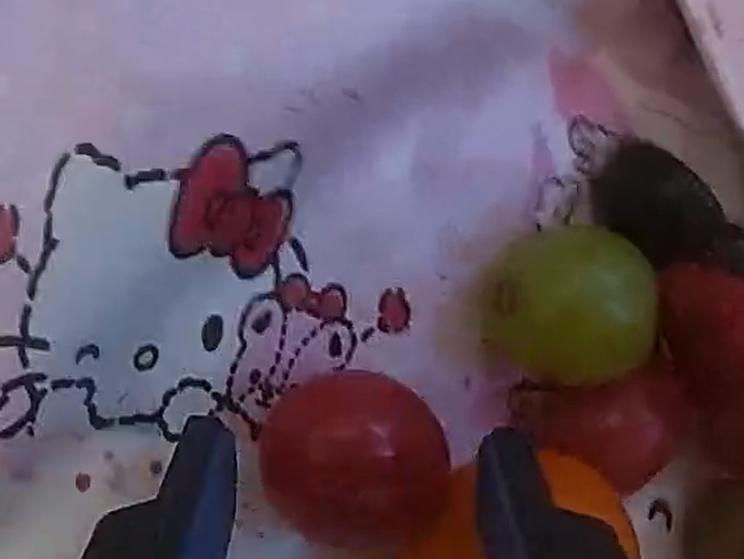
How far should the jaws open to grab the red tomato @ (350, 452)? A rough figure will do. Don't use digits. one inch
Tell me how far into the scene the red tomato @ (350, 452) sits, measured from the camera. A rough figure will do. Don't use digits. four inches
